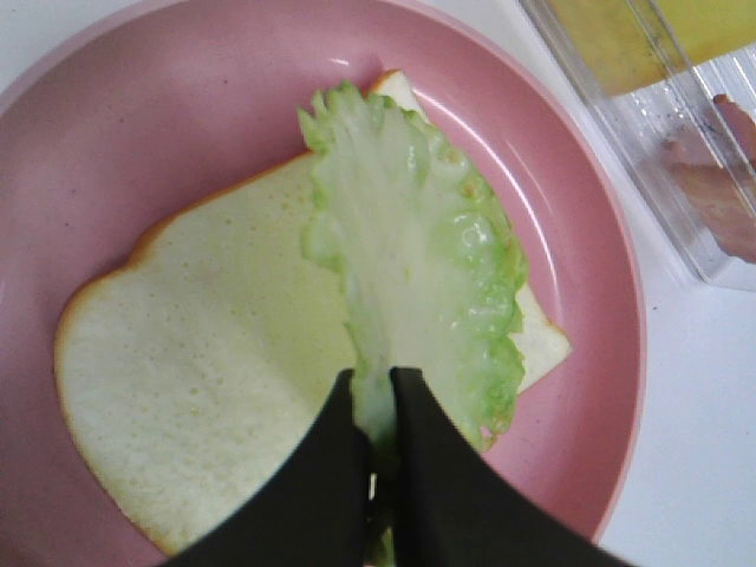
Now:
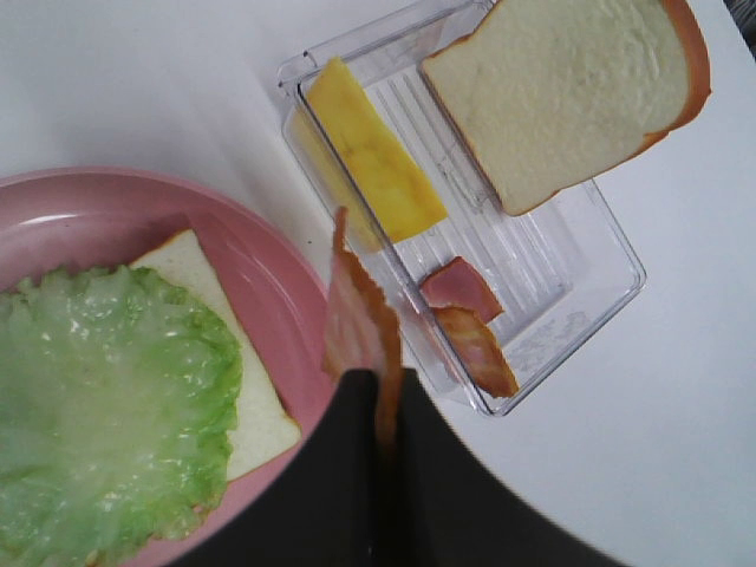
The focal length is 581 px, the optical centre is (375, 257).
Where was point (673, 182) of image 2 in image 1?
out of view
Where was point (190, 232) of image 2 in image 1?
[400, 74]
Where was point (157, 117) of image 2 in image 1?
out of view
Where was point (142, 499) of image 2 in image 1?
hidden
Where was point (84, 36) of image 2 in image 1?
out of view
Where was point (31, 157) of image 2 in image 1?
out of view
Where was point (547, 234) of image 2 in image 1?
out of view
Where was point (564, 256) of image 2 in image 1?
out of view
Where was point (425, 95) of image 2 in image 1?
out of view
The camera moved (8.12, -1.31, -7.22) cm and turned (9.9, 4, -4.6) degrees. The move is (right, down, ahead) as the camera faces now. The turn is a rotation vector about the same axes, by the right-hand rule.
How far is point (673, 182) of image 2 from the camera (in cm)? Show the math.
In image 1: out of view, so can't triangulate
Estimated depth ≈ 43.2 cm
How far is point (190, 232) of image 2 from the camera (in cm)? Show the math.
In image 1: (400, 74)
Lens distortion: small
Corrected for the turn = (400, 74) rotated by (-9.9, -4, 4.6) degrees = (369, 181)
Shift in x = 369 - 190 = 179 px
Pixels from centre = 369 - 375 = -6 px
Depth = (focal length · move right - pixels from centre · move ahead) / shift = (581 · 8.12 - (-6) · (-7.22)) / 179 = (4717.72 - 43.32) / 179 = 4674.4 / 179 = 26.1 cm
